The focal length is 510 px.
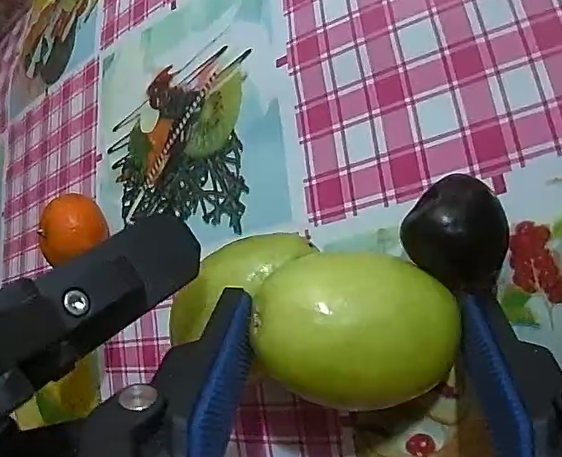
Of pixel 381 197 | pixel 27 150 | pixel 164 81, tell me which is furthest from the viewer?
pixel 27 150

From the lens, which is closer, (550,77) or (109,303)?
(109,303)

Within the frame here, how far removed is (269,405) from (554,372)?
10.3 cm

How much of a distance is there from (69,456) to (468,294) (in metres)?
0.092

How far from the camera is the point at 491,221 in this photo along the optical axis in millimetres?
110

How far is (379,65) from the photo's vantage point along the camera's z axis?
0.151m

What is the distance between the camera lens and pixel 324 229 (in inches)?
6.20

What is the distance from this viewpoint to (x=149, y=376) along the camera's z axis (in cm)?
20.1

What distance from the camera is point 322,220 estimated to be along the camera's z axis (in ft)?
0.519

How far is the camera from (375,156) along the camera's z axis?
149 mm

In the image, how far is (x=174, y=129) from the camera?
0.680ft

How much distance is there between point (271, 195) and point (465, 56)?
7.8 centimetres

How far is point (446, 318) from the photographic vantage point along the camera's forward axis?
0.111 m

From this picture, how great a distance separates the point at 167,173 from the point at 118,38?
0.095 m

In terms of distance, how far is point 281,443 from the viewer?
15.9 cm

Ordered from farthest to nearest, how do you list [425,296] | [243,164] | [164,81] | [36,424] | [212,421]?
[36,424] → [164,81] → [243,164] → [425,296] → [212,421]

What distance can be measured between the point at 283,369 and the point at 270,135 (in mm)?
89

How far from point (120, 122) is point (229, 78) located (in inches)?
2.84

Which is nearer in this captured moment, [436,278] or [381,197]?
[436,278]

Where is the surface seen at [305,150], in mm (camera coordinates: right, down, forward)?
(8, -25, 165)

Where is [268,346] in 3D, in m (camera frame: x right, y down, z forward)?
(-0.003, 0.027, 0.114)

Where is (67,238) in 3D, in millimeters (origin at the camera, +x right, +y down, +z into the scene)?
(-93, 6, 207)
